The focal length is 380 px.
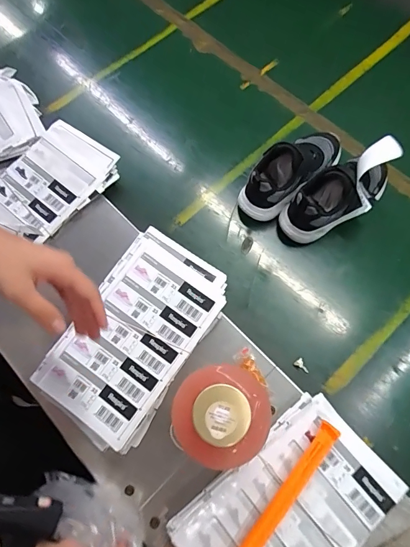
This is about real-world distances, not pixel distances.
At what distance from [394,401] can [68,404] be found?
44.6cm

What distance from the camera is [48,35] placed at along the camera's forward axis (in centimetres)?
79.9

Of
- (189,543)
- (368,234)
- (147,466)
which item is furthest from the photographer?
(368,234)

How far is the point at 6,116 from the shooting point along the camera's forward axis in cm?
65.3

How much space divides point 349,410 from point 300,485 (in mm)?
135

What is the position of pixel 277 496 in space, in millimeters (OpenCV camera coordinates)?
(86, 262, 443)

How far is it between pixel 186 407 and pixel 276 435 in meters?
0.15

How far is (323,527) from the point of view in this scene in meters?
0.44

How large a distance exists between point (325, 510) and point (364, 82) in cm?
90.2

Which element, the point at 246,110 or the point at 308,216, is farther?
the point at 246,110

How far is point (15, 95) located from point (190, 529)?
0.74 meters

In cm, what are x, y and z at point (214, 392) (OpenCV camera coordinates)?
(0.9, 11.4, 36.0)

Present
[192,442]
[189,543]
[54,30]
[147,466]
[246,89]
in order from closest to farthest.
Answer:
[192,442] < [189,543] < [147,466] < [246,89] < [54,30]

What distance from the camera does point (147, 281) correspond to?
0.54 metres

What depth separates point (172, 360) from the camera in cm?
50.3

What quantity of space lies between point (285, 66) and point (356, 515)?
3.216ft

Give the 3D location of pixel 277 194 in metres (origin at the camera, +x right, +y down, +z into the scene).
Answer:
(0.111, -0.119, 0.571)

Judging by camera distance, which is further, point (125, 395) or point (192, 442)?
point (125, 395)

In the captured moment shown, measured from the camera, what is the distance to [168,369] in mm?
500

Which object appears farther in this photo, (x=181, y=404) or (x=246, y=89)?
(x=246, y=89)

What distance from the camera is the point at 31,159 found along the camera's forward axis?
25.02 inches

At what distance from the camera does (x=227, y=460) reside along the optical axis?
367 millimetres

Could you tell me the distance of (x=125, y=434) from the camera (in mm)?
471
